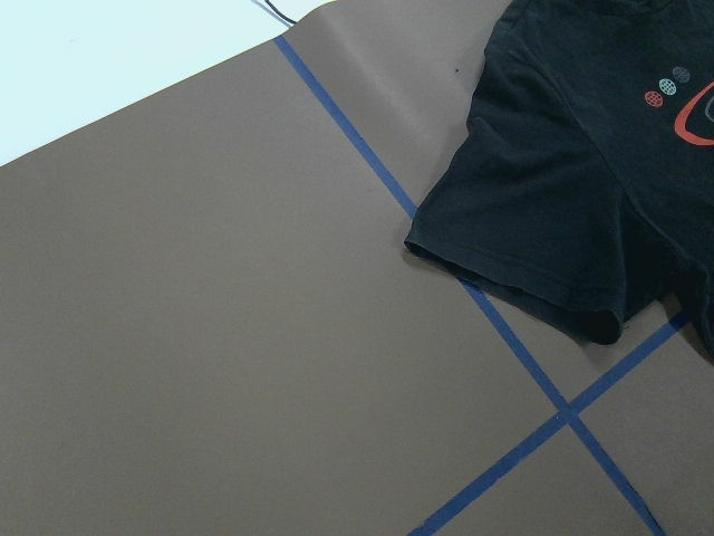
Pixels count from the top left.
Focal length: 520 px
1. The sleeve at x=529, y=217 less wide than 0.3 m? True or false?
true
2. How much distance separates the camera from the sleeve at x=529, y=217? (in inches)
16.8 in from the camera.
